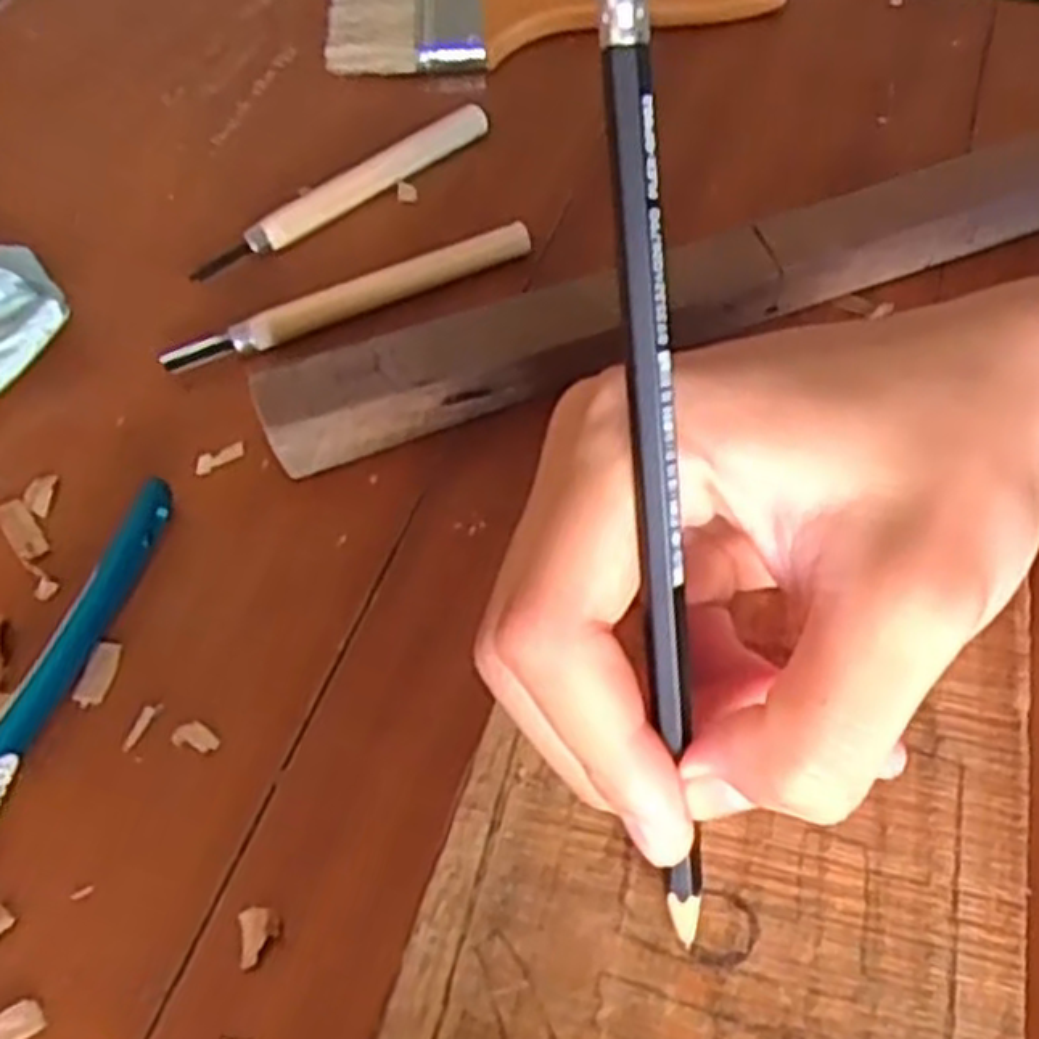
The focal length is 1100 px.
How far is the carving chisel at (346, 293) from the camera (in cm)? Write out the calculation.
Edge pixels: (163, 368), (529, 232)
Real size: about 13.1 cm
Size in pixels = sqrt((529 - 163)^2 + (368 - 232)^2) = 390 px
Distance = focal length * real size / size in pixels = 1100 * 13.1 / 390 = 36.9 cm
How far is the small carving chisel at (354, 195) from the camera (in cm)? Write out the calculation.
Edge pixels: (190, 279), (485, 113)
Real size: about 12.3 cm
Size in pixels = sqrt((485 - 190)^2 + (279 - 113)^2) = 338 px
Distance = focal length * real size / size in pixels = 1100 * 12.3 / 338 = 40.0 cm
